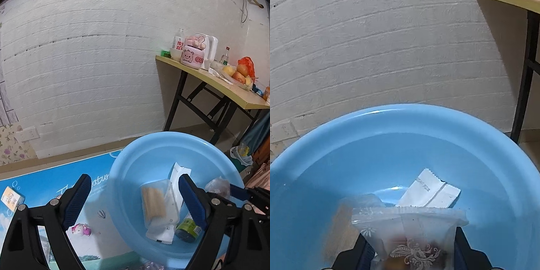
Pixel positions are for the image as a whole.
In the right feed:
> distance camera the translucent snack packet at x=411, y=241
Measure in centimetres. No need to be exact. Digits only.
10
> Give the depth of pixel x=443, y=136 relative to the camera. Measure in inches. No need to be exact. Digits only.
9
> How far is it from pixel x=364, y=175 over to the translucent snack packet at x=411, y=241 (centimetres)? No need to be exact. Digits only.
15
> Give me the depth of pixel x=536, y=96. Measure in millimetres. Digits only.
856
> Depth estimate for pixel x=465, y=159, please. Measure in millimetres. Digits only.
204
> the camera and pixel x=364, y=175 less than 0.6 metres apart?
Yep
